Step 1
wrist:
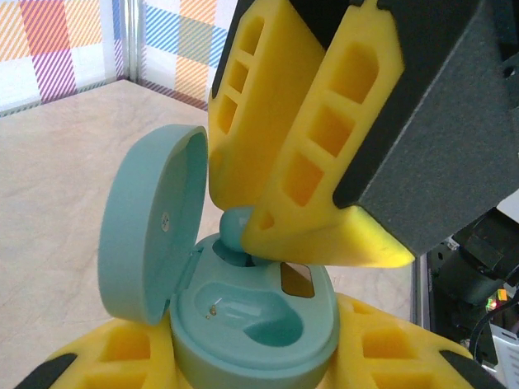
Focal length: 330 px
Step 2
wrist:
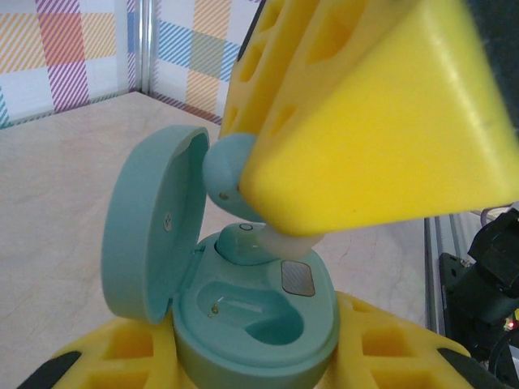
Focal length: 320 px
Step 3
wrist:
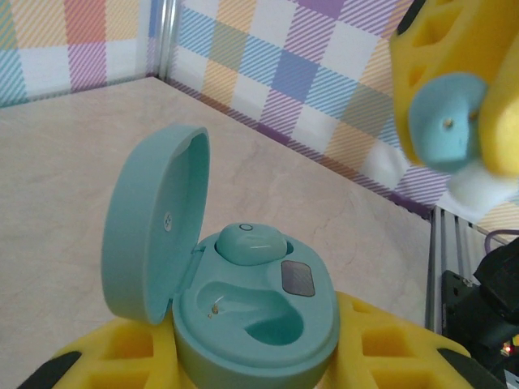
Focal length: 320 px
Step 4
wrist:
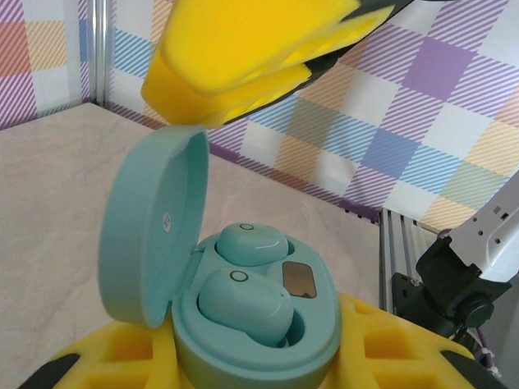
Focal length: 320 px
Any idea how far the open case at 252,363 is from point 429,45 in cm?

65.4

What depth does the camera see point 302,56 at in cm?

8.0

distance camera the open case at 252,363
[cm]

5.8

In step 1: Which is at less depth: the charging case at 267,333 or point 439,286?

charging case at 267,333

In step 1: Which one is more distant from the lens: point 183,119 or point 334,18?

point 183,119

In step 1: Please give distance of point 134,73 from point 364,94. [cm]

87.7

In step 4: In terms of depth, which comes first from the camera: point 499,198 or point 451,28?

point 499,198

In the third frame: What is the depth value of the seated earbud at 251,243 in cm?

9.2

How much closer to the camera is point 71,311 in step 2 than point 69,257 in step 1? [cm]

5.1

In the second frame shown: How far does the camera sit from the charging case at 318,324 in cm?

6.7

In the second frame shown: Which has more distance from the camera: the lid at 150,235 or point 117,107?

point 117,107

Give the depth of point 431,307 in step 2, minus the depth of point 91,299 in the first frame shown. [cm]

8.8

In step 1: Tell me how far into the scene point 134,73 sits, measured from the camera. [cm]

82.0

